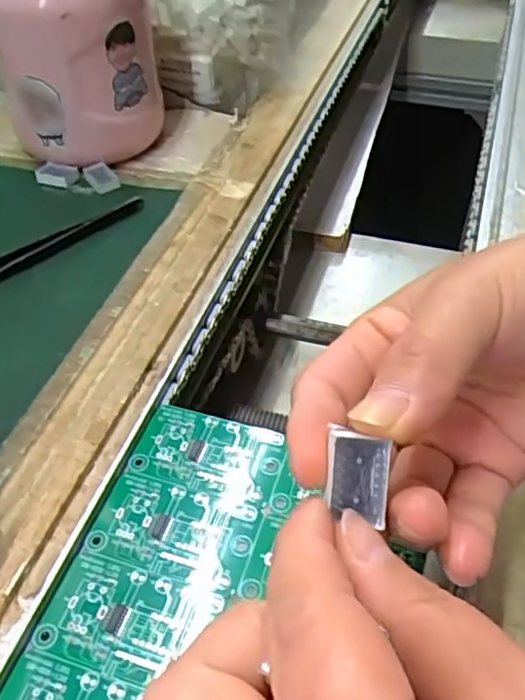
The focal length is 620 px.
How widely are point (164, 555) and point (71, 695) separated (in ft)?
0.177

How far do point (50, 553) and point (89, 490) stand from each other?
2.8cm

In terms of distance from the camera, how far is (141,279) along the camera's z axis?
325 mm

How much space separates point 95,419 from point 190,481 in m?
0.049

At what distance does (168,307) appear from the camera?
0.314 metres

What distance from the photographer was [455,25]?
0.873 m

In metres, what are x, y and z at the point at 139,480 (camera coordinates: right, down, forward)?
(-0.051, 0.054, 0.257)

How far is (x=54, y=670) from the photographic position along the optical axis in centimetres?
20.7

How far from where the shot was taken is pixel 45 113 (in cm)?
37.5

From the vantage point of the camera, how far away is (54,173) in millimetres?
400

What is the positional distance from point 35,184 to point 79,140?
0.042 m

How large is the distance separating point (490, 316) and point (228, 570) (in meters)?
0.131

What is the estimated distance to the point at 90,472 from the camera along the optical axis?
0.253 metres

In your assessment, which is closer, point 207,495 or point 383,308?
point 383,308

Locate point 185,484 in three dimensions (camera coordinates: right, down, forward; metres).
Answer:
(-0.032, 0.055, 0.255)

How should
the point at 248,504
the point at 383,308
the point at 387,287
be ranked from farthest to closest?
the point at 387,287 > the point at 248,504 > the point at 383,308

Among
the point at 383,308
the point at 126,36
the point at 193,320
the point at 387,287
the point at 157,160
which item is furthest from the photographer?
the point at 387,287

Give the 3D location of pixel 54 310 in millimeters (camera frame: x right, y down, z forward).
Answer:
(-106, -20, 316)

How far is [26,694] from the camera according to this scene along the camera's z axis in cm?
20.3

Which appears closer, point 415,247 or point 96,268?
point 96,268

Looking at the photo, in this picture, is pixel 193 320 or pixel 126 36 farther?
pixel 126 36

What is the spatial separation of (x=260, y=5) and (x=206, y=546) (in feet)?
1.241

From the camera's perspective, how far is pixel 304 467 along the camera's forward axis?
0.152 m
